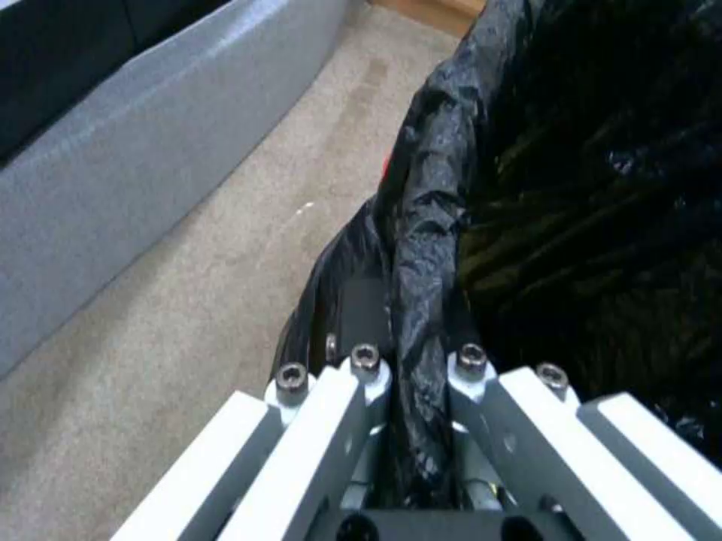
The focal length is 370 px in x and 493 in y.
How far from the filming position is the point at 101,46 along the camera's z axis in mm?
355

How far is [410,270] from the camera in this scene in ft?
0.34

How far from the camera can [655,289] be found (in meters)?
0.20

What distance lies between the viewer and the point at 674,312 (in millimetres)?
202

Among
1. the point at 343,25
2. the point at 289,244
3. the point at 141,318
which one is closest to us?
the point at 141,318

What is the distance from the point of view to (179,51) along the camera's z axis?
0.44 m

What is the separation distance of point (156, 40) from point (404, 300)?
0.45m

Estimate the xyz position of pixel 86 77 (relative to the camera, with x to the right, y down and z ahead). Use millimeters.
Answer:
(-264, -139, 348)

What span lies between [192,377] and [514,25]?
0.44 metres

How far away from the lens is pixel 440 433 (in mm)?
88

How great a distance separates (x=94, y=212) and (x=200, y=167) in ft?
0.50

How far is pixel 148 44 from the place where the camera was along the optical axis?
16.06 inches

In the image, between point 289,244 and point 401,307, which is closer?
point 401,307

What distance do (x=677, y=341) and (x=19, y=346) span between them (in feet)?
1.97

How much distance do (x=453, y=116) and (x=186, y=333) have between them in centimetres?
44.7

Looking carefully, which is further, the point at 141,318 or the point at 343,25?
the point at 343,25

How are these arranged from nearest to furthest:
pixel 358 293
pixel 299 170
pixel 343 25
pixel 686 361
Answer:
1. pixel 358 293
2. pixel 686 361
3. pixel 299 170
4. pixel 343 25

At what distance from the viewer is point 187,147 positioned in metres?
0.49

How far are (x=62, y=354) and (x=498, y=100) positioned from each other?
52.3 cm

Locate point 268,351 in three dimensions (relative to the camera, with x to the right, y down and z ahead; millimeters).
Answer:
(-120, 81, 480)

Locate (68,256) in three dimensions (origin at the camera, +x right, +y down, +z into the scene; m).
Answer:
(-0.330, -0.011, 0.408)

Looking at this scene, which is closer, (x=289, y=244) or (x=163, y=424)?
(x=163, y=424)

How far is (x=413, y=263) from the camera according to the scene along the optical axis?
4.08 inches
